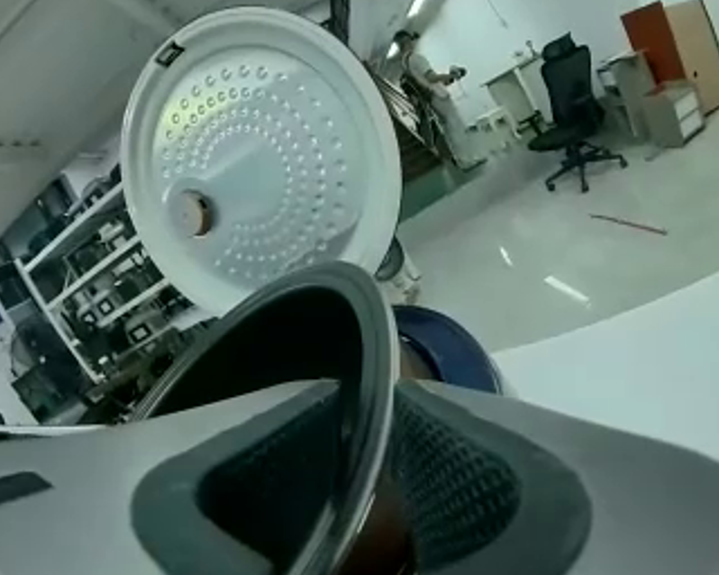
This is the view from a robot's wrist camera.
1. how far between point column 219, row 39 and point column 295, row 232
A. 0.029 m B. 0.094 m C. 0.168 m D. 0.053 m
C
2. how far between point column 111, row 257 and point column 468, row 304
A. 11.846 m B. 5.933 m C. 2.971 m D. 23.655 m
C
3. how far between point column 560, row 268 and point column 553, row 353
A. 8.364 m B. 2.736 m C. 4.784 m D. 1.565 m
D
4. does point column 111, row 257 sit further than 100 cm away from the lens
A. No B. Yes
B
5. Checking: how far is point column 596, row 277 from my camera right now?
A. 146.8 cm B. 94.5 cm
A
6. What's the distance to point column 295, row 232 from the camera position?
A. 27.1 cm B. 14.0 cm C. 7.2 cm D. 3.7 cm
A
